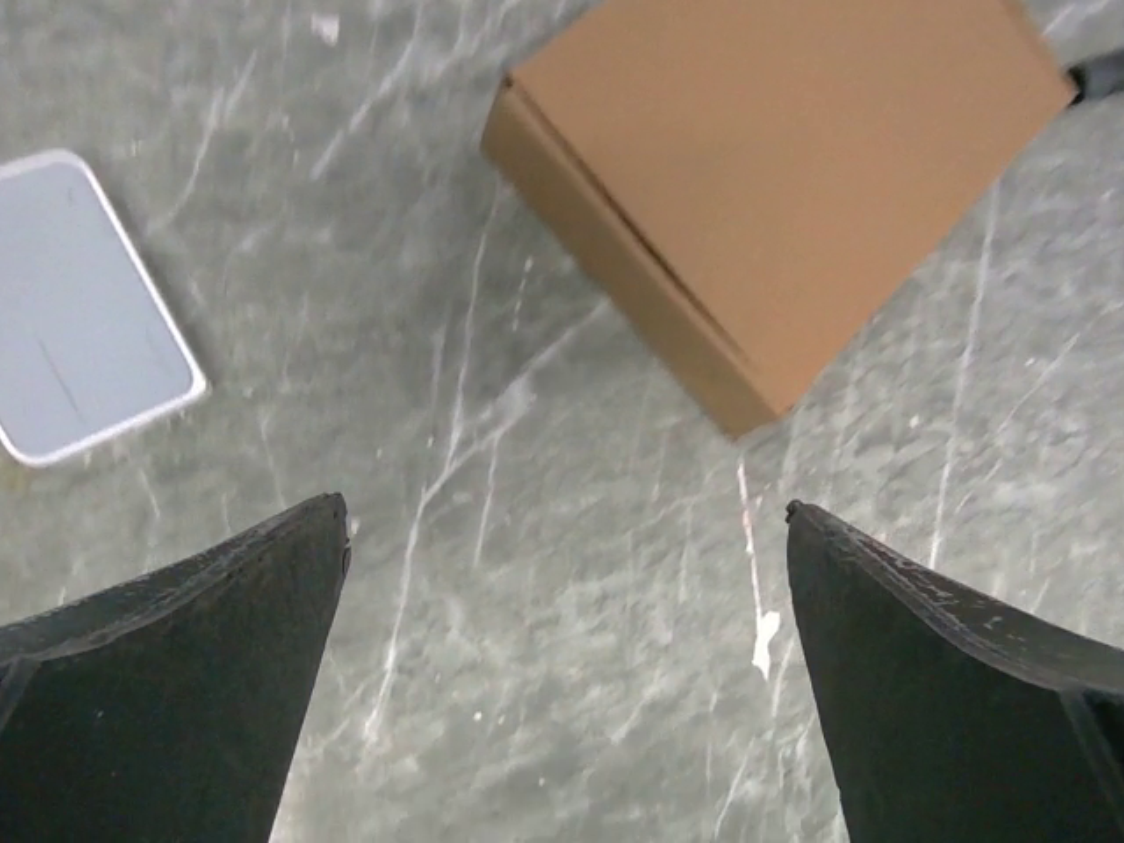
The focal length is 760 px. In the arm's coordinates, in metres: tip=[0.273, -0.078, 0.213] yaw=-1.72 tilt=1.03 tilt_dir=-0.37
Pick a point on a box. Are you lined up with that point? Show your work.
Box: at (749, 148)
Going straight down, the gripper lands at: (425, 509)
Offset right in the picture: about 0.126 m
Offset up in the picture: about 0.159 m
Picture right, in the arm's axes = (cos(yaw), sin(yaw)) = (cos(-1.72), sin(-1.72)) = (-0.149, -0.989)
Picture up, in the arm's axes = (-sin(yaw), cos(yaw)) = (0.989, -0.149)
Move = offset right * picture right + offset up * picture up = 0.126 * (-0.149, -0.989) + 0.159 * (0.989, -0.149) = (0.138, -0.148) m
New position = tip + move = (0.273, -0.078) + (0.138, -0.148) = (0.411, -0.226) m
Distance to move = sqrt(0.138^2 + (-0.148)^2) = 0.202 m
Lined up (within 0.02 m)? 0.202 >= 0.02, so no
